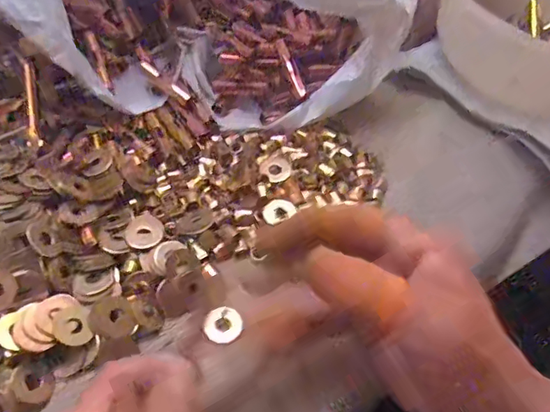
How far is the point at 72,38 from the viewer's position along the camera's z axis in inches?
12.01

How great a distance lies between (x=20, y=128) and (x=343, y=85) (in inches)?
8.12

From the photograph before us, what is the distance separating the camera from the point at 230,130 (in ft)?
1.184

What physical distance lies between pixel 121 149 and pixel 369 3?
181 millimetres

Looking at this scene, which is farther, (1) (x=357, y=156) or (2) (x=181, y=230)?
(1) (x=357, y=156)

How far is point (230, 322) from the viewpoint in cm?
28.3

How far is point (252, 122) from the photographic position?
1.184ft

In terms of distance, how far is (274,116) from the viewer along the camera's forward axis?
0.359 meters

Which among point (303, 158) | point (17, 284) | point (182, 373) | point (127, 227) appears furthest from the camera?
point (303, 158)

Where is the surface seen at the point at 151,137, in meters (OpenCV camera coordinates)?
(-0.084, -0.046, 0.345)

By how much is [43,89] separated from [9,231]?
0.108 m

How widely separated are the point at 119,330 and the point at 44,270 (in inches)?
1.99

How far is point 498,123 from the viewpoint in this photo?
346mm

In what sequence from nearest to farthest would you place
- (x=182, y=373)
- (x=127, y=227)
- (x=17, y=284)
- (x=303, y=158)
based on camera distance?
(x=182, y=373), (x=17, y=284), (x=127, y=227), (x=303, y=158)

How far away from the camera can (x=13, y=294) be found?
26.0 cm

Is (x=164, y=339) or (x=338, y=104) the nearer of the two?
(x=164, y=339)

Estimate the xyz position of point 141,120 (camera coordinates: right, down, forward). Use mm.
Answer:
(-92, -59, 351)

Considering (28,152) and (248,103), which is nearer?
(28,152)

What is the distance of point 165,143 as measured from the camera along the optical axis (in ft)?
1.130

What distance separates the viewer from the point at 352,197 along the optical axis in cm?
33.0

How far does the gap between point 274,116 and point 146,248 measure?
13.2 centimetres

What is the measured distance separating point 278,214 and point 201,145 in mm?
77

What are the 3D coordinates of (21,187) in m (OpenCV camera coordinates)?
(-0.142, -0.010, 0.285)
